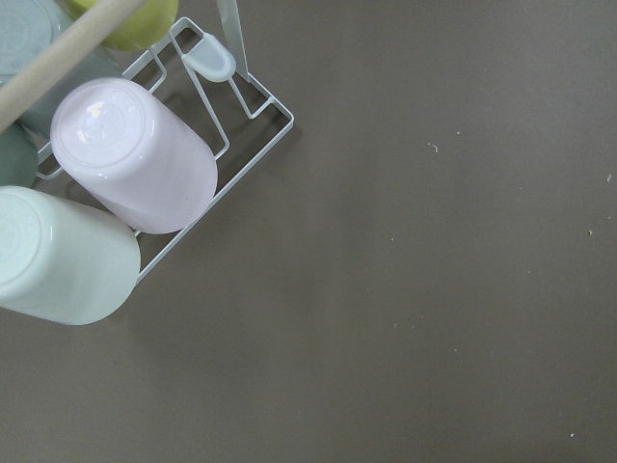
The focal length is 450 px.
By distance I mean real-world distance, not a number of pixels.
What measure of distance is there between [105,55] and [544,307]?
1.294ft

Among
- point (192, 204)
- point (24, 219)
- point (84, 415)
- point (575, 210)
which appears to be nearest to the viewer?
point (24, 219)

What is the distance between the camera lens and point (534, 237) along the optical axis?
0.398 metres

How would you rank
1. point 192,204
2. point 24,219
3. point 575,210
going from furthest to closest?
1. point 575,210
2. point 192,204
3. point 24,219

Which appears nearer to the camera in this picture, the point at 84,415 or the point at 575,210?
the point at 84,415

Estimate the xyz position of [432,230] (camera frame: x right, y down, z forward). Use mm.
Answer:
(108, -4, 392)

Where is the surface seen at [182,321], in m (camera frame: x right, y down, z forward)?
(-0.103, 0.072, 0.368)

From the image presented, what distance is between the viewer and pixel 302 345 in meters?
0.373

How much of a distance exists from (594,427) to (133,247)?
40.3 cm

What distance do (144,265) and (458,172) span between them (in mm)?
282

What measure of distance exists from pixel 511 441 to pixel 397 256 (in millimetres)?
182

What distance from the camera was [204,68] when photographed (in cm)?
23.0

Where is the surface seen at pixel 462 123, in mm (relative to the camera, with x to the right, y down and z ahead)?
(138, -99, 405)

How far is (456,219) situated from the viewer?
395 mm

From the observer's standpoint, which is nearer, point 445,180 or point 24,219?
point 24,219

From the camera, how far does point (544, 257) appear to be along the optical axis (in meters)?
0.397

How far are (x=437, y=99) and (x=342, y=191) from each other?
4.80 inches

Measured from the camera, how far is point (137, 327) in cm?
36.4

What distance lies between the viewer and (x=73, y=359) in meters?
0.358

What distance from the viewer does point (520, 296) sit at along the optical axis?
39.1 cm

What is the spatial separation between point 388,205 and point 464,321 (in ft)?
0.390

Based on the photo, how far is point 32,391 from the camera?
35.3 centimetres

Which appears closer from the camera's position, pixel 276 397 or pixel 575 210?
pixel 276 397
